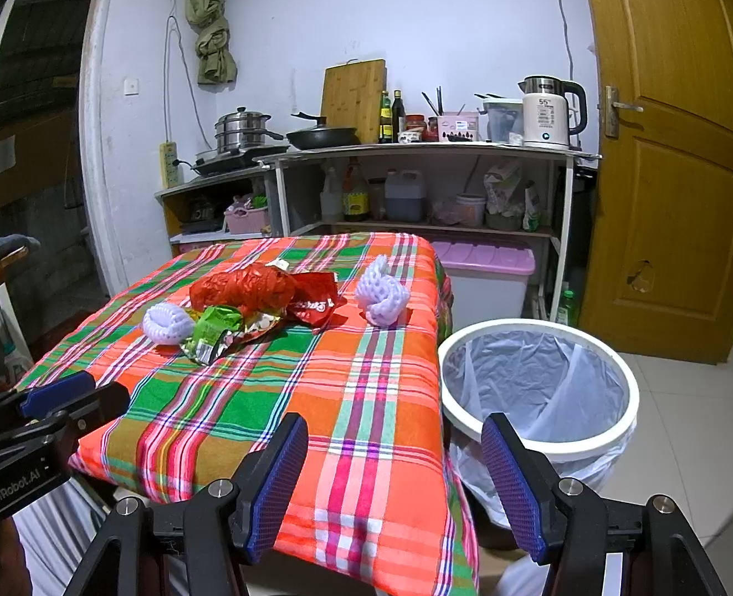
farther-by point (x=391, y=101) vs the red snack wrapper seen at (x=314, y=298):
95.1cm.
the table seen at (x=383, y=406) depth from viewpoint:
24.7cm.
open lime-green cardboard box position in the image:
No open lime-green cardboard box in view.
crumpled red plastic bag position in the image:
(x=242, y=289)
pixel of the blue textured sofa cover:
No blue textured sofa cover in view.
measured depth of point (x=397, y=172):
135.4cm.
